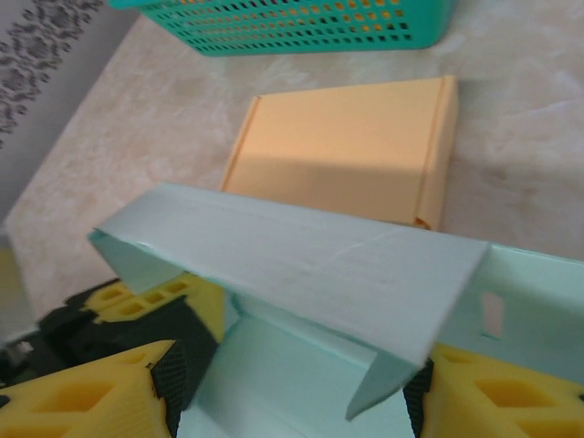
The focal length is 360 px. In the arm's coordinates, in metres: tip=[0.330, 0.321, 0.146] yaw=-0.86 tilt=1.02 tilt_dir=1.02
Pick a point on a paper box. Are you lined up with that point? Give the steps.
Paper box: pixel (345, 300)
Spot straight below the gripper: (401, 388)
Gap right in the image ≈ 0.018 m (measured parallel to the ground, though from here the point appears left of the landing spot)
Gap up in the image ≈ 0.010 m
Image right, in the arm's axes = (cos(yaw), sin(yaw)) = (cos(-0.86), sin(-0.86)) = (0.652, -0.758)
Image up, in the arm's axes = (-sin(yaw), cos(yaw)) = (0.758, 0.652)
Move = gap right × image right + gap up × image up = 0.018 × (0.652, -0.758) + 0.010 × (0.758, 0.652) = (0.019, -0.007) m
New position = tip + move = (0.330, 0.321) + (0.019, -0.007) = (0.349, 0.314) m
Distance to move = √(0.019² + (-0.007)²) = 0.02025 m
Lined up (within 0.02 m)? 0.02025 ≥ 0.02, so no
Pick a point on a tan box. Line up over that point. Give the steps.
Tan box: pixel (361, 151)
Spot straight below the gripper: (401, 388)
Gap right in the image ≈ 0.004 m
Gap up in the image ≈ 0.132 m
Image right, in the arm's axes = (cos(yaw), sin(yaw)) = (cos(-0.86), sin(-0.86)) = (0.652, -0.758)
Image up, in the arm's axes = (-sin(yaw), cos(yaw)) = (0.758, 0.652)
Move = gap right × image right + gap up × image up = 0.004 × (0.652, -0.758) + 0.132 × (0.758, 0.652) = (0.103, 0.083) m
New position = tip + move = (0.330, 0.321) + (0.103, 0.083) = (0.433, 0.404) m
Distance to move = √(0.103² + 0.083²) = 0.132 m
Lined up before the move (within 0.02 m)? 0.132 ≥ 0.02, so no
